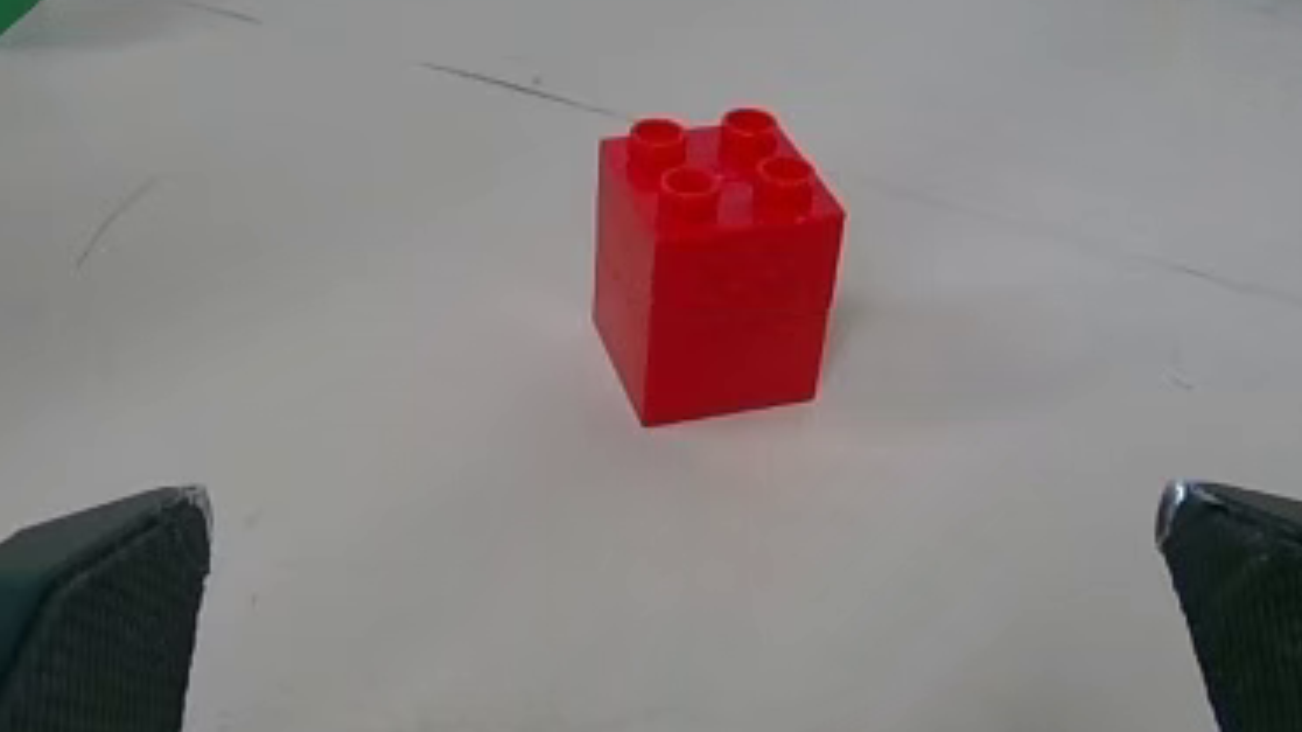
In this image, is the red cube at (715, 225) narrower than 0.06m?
yes
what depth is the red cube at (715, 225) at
The camera is 194mm from the red cube at (715, 225).
